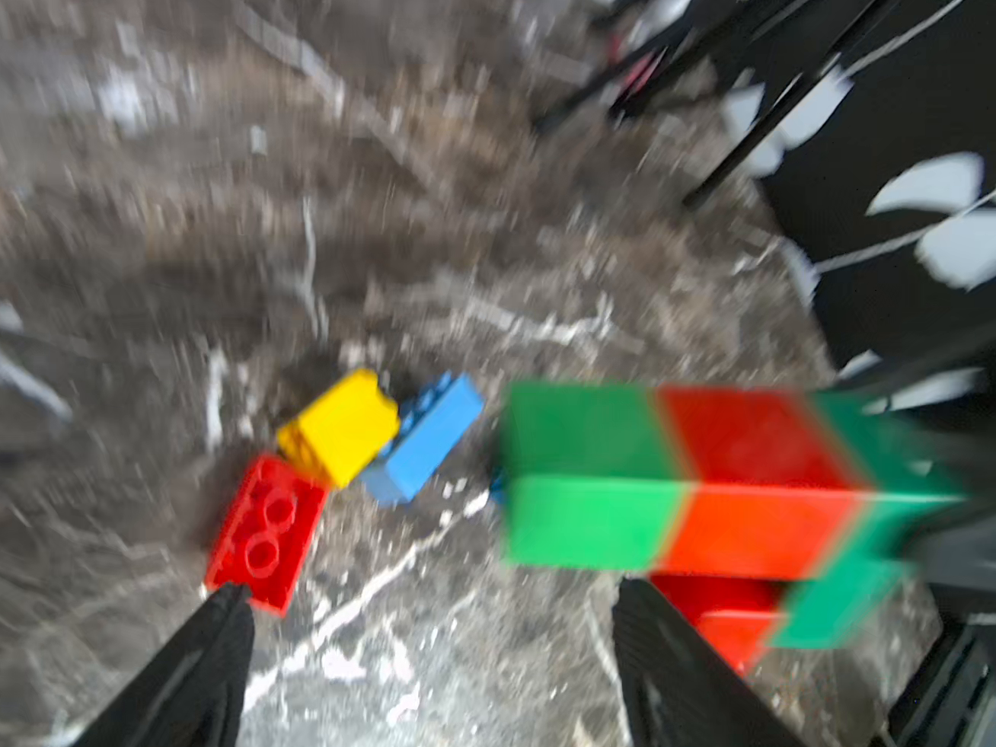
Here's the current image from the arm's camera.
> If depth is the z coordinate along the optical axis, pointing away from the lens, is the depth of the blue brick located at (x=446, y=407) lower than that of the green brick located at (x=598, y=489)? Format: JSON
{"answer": "no"}
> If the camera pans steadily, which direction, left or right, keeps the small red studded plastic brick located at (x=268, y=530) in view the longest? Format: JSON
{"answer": "left"}
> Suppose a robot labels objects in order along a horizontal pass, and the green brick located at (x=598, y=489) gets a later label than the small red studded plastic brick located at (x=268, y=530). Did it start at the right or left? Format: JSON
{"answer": "left"}
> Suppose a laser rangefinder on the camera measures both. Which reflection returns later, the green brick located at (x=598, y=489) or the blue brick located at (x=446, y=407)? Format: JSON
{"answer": "the blue brick"}
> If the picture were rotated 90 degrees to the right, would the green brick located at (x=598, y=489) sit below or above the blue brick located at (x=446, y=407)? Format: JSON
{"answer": "below"}
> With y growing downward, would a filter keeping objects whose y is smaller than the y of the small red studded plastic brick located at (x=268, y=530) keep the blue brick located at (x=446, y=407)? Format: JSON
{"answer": "yes"}
